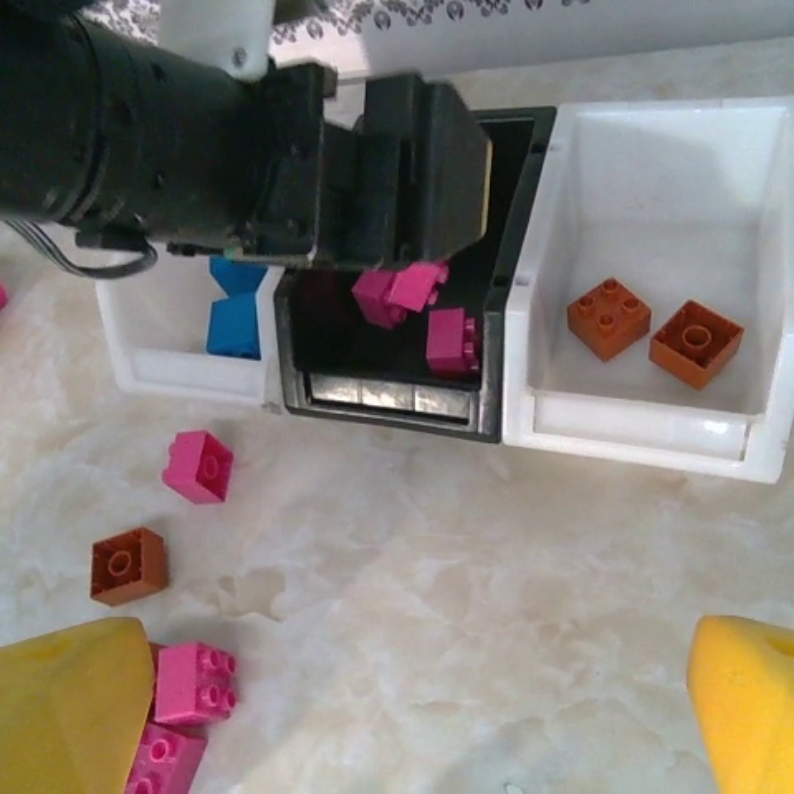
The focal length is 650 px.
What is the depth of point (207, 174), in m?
0.191
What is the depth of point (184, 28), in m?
0.199
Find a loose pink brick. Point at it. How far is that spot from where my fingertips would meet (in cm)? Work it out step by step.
Where the fingertips would meet: pixel (421, 649), depth: about 9.3 cm
Loose pink brick: pixel (197, 463), depth: about 35.1 cm
Ahead = object depth - fingertip depth = 35.1 - 9.3 = 25.8 cm
Right of the fingertips: about -11.9 cm
Down from the fingertips: about -0.3 cm
Distance = sqrt(ahead^2 + right^2 + down^2) = sqrt(25.8^2 + (-11.9)^2 + (-0.3)^2) = 28.4 cm
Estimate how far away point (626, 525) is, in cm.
30.7
